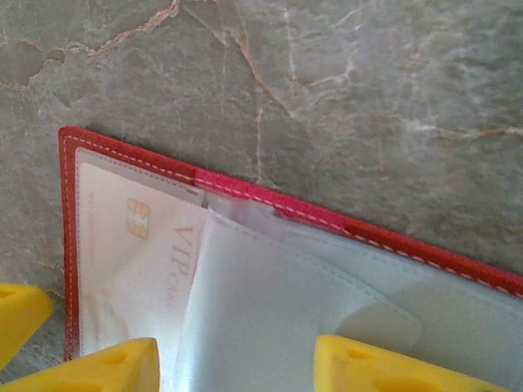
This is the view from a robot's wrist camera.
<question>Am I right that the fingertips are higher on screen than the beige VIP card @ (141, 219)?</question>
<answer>No.</answer>
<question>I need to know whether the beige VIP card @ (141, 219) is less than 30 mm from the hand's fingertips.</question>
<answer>No.</answer>
